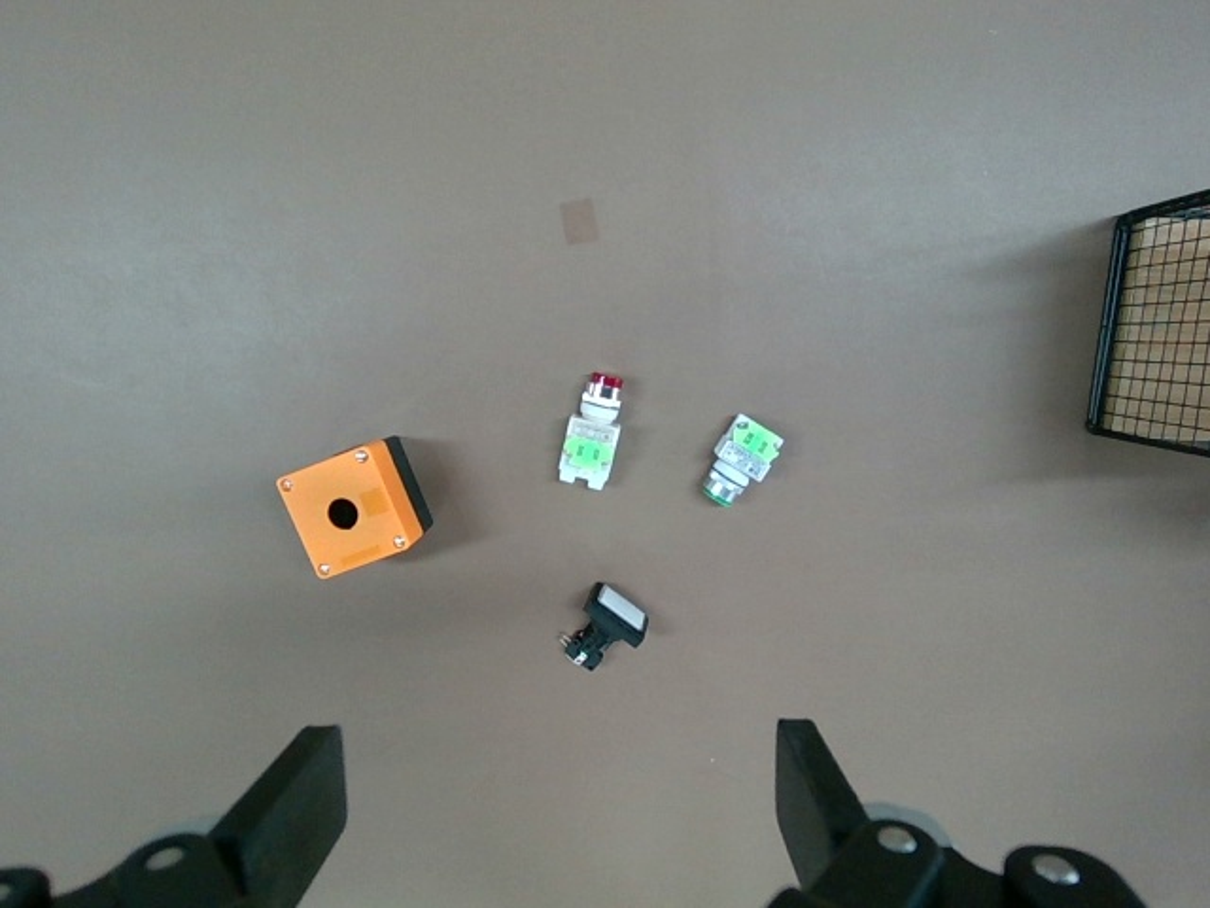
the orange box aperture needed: 3.5 inches
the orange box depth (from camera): 19.7 inches
